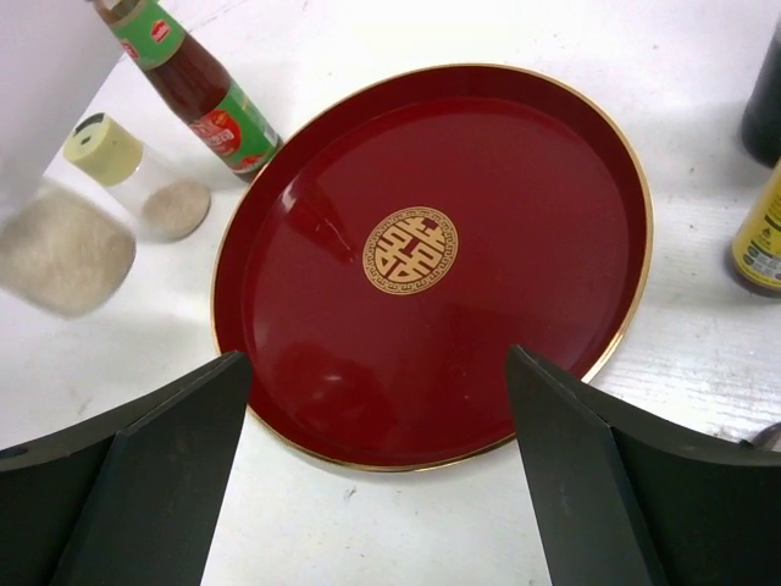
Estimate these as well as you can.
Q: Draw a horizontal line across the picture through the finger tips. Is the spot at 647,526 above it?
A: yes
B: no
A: B
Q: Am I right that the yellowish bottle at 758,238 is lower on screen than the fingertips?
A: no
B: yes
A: A
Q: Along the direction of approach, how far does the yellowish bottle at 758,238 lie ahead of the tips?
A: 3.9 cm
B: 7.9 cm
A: B
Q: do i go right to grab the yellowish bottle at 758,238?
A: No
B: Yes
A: B
